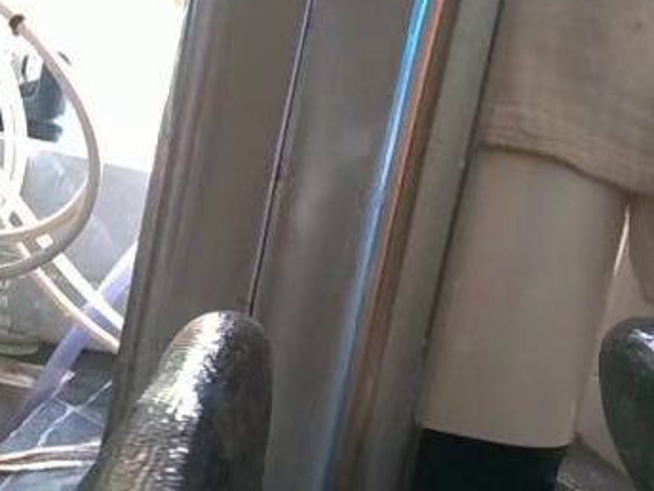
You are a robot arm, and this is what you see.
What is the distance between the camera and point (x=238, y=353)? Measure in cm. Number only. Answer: 8.7
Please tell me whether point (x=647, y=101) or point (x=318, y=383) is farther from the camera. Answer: point (x=647, y=101)
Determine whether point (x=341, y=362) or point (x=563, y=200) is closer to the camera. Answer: point (x=341, y=362)
